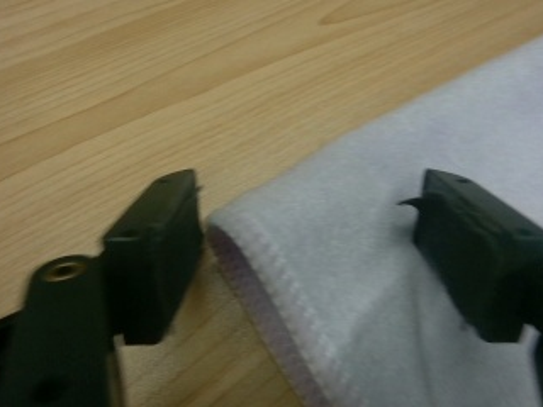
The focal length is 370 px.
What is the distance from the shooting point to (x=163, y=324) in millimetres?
68

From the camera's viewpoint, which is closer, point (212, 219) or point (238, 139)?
point (212, 219)

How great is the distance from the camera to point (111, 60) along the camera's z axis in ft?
0.453

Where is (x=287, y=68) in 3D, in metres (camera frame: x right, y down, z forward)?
(0.006, -0.051, 0.138)

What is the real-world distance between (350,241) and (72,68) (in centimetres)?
11.8

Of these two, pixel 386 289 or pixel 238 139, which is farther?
pixel 238 139

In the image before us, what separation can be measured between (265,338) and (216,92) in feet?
0.283

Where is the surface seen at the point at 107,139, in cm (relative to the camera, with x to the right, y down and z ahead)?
(-5.3, -2.1, 12.2)

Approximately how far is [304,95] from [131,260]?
0.090 metres

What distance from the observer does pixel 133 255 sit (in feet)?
0.213

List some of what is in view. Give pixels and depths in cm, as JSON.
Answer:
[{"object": "towel", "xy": [518, 111], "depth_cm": 12.1}]

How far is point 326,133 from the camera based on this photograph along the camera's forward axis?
12.5cm

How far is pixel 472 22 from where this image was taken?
0.153 meters

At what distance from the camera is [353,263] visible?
0.287 feet

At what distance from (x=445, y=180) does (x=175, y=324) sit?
3.01 inches

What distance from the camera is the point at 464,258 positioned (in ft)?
0.244

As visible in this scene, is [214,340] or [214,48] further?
[214,48]

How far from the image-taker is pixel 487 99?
0.401 ft
